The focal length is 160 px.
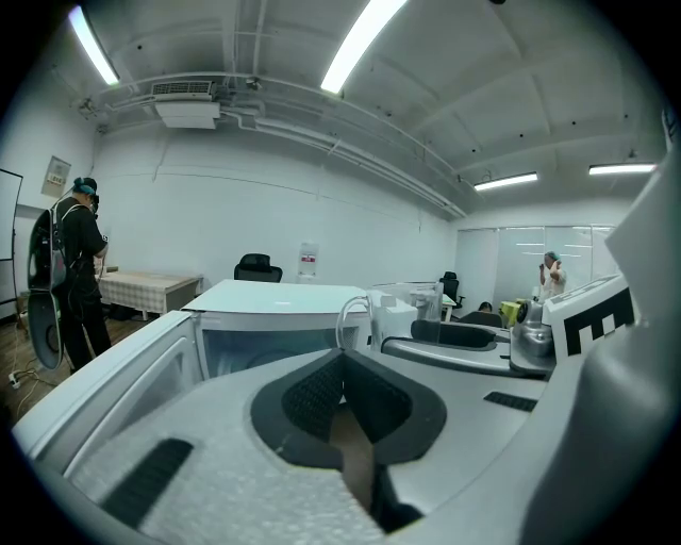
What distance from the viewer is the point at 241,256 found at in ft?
6.66

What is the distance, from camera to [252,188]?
2.01 meters

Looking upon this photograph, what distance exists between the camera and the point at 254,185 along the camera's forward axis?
79.54 inches

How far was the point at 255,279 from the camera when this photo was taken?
1.41 metres

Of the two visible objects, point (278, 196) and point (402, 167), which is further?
point (402, 167)

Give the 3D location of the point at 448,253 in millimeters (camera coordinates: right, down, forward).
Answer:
(2995, -472, 3982)

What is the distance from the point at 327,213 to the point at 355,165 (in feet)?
3.79

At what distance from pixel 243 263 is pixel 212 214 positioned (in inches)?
45.64

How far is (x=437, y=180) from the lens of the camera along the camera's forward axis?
3.28m

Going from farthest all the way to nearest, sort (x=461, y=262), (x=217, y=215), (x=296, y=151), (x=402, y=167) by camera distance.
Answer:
(x=461, y=262) > (x=402, y=167) > (x=296, y=151) > (x=217, y=215)

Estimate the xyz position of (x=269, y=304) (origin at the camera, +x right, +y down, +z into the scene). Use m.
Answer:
(-0.129, 0.062, 0.274)

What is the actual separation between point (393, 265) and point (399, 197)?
146.9 centimetres

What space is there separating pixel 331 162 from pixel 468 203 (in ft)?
12.63

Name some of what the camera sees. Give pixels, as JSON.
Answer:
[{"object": "cup", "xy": [417, 306]}]

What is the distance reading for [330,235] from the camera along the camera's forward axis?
2551 mm

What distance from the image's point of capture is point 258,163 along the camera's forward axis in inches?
78.58

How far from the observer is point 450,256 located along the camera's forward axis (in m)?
3.99

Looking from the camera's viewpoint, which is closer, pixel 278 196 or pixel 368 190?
pixel 278 196
